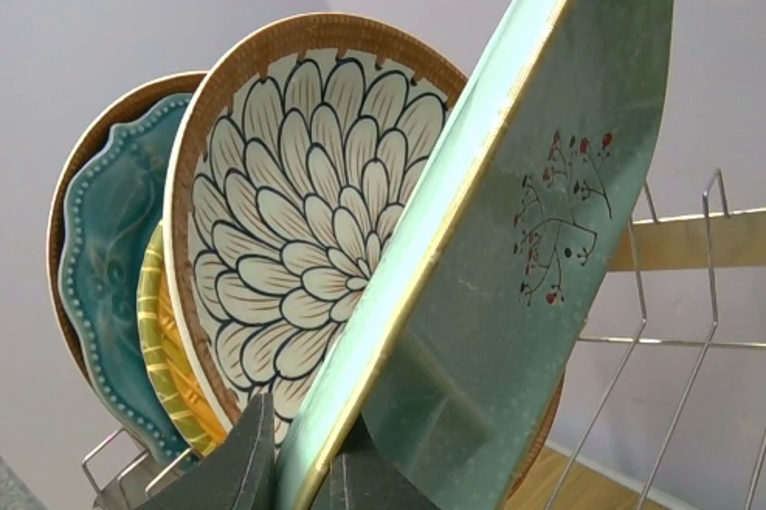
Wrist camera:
### State the lateral offset of the teal scalloped plate located at 113,284 with respect to the gripper tips. Measure in meters. Just the number. Count right as positive.
-0.088

### Please say distance from gripper finger tip until the brown-rimmed floral plate located at 315,191. Measure in meters. Just the number.
0.129

### For alignment with the mint rectangular tray located at 517,268, is a left correction of the hand required?
nope

### Forward distance along the gripper's pointing direction, fingertips to the teal scalloped plate located at 113,284? Measure in meters. Just the number.
0.102

### Forward gap along the gripper's pointing direction between gripper tips and the mint rectangular tray located at 517,268? Measure in meters. Just the number.
0.049

